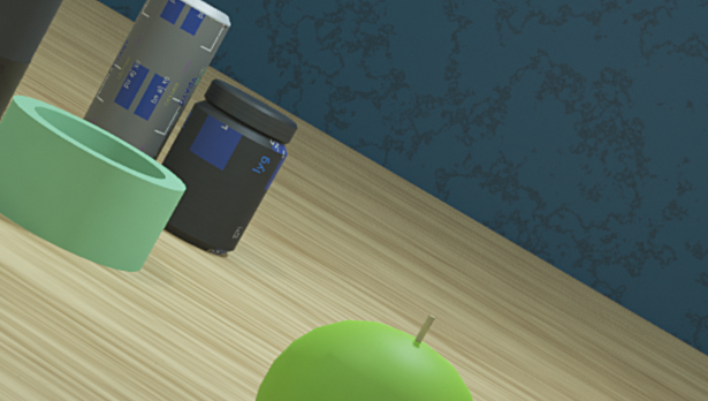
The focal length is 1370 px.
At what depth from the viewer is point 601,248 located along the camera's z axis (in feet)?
8.629

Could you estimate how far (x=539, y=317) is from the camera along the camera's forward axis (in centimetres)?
158.6

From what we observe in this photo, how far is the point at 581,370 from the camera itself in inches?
52.26

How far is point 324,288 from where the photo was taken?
0.967m

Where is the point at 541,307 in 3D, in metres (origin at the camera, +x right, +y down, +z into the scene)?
(0.235, 0.134, 1.722)

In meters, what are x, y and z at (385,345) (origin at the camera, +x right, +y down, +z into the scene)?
(0.010, 0.049, 0.461)

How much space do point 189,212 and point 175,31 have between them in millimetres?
111

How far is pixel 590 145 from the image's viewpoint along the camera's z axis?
8.649ft

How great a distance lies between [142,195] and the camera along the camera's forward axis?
672 millimetres

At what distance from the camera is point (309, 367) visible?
0.456 m

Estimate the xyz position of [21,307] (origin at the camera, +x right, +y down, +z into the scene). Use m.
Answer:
(-0.131, 0.042, 0.537)

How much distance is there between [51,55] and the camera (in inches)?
55.99

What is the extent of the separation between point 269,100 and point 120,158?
79.53 inches

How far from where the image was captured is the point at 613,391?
4.282 feet
